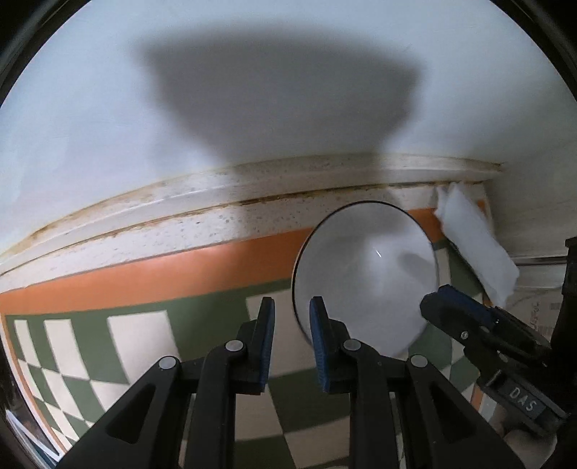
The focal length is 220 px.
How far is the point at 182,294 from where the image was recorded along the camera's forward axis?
192 millimetres

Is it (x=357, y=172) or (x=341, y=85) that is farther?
(x=357, y=172)

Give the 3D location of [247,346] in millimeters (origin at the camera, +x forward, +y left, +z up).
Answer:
(78, 17, -39)

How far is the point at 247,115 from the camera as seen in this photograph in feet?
0.403

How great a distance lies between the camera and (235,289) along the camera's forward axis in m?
0.200

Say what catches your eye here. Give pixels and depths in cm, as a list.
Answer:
- checked tablecloth (144, 331): 18.2 cm
- white bowl (364, 274): 16.2 cm

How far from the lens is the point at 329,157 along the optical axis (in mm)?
190

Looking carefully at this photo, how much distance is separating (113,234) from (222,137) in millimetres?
166

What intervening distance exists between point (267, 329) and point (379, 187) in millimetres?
206

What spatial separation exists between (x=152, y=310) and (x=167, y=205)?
0.107 metres

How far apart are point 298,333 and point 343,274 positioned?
83 millimetres

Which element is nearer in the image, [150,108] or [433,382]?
[433,382]

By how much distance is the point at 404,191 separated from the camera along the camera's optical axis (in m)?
0.235

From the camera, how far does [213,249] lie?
200 mm

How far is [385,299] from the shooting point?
15.7 centimetres

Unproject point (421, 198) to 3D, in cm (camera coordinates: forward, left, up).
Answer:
(23.7, -16.2, 5.9)

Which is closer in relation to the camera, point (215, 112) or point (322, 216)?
point (215, 112)

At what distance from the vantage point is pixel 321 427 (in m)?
0.197
